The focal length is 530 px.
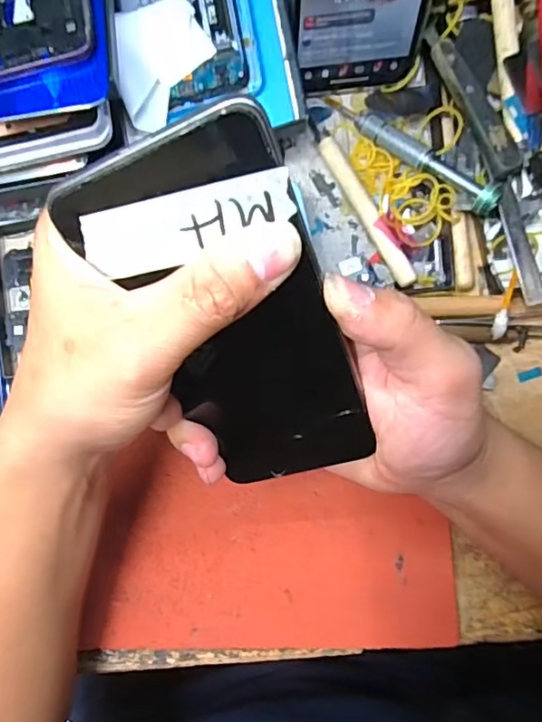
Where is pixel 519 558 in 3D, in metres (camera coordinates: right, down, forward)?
(0.119, 0.101, 0.271)

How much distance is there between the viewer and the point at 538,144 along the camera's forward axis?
348mm

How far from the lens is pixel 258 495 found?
314mm

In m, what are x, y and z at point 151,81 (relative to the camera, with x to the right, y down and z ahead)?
(-0.070, -0.150, 0.306)

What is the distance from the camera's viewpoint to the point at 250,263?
0.17m

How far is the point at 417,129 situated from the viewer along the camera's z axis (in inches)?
14.21

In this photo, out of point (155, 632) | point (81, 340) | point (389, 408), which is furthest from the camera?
point (155, 632)

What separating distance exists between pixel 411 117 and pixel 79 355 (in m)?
0.28

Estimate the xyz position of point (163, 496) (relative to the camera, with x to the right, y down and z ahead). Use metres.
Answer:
(-0.068, 0.087, 0.311)

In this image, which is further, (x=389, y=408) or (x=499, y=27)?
(x=499, y=27)

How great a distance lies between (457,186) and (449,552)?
0.21 meters

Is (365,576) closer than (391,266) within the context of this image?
Yes

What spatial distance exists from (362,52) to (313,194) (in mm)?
80

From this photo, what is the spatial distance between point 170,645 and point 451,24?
0.40 m

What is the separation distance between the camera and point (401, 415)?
0.22 metres

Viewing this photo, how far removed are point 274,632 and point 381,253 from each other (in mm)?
236

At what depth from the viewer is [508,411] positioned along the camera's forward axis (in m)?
0.34

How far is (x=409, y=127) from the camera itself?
362mm

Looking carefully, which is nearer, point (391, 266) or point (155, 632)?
point (155, 632)

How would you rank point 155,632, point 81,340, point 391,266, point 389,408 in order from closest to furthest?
point 81,340 < point 389,408 < point 155,632 < point 391,266

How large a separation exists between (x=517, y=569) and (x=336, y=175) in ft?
0.80

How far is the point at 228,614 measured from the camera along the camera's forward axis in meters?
0.30

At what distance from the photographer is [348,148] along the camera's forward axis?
1.189 ft
